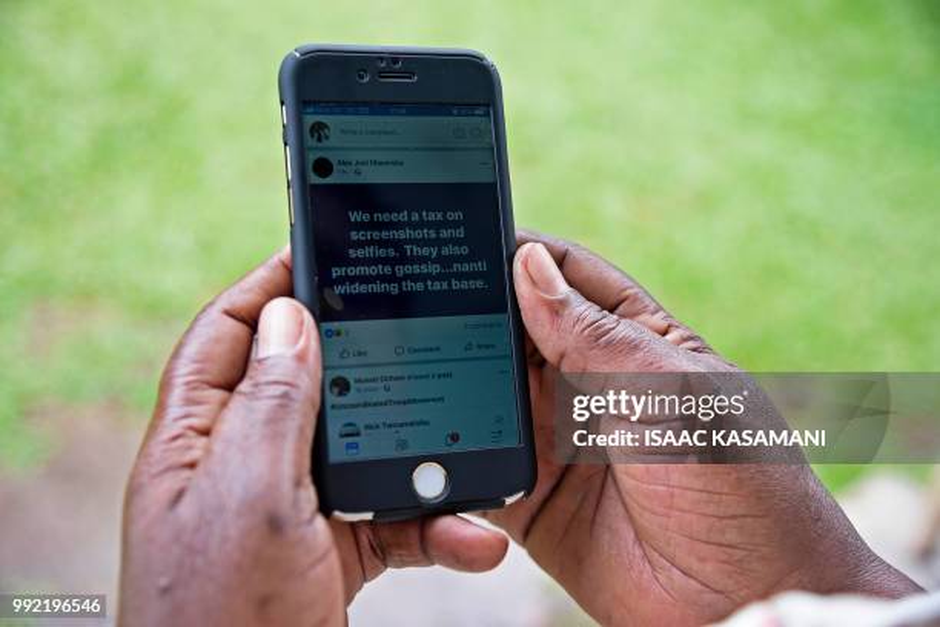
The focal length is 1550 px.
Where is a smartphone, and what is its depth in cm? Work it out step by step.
Location: (409, 280)
Edge pixels: (381, 49), (436, 510)
Size in the image = √((436 − 381)² + (510 − 49)²) = 464 px
Physical size ≈ 13.8 cm
Depth = focal length × physical size / size in the image = 1550 × 13.8 / 464 = 46.1 cm
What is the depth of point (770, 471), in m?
0.45
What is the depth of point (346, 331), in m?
0.45
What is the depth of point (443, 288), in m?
0.46
